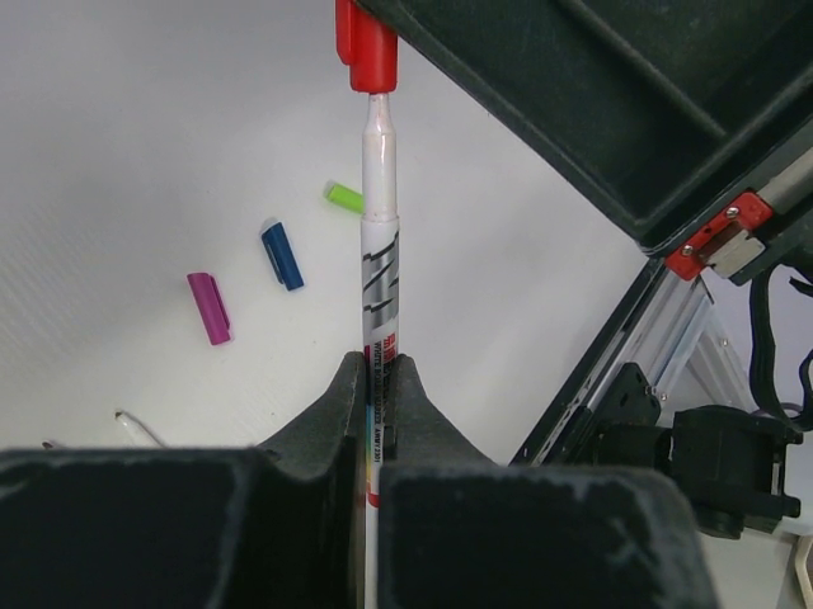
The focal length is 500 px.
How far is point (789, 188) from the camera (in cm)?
9.3
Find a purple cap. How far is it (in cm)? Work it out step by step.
Location: (201, 282)
Endpoints: (199, 273), (223, 341)
Apparent size = sqrt((223 - 199)^2 + (341 - 273)^2) = 72 px
Real size: about 4.0 cm
Distance = focal length * real size / apparent size = 500 * 4.0 / 72 = 27.8 cm
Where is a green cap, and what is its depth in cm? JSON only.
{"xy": [339, 196], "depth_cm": 33.2}
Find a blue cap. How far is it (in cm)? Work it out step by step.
Location: (275, 240)
Endpoints: (270, 229), (293, 288)
Apparent size = sqrt((293 - 270)^2 + (288 - 229)^2) = 63 px
Real size: about 3.8 cm
Distance = focal length * real size / apparent size = 500 * 3.8 / 63 = 30.2 cm
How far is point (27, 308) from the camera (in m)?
0.24
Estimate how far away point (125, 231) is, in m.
0.26
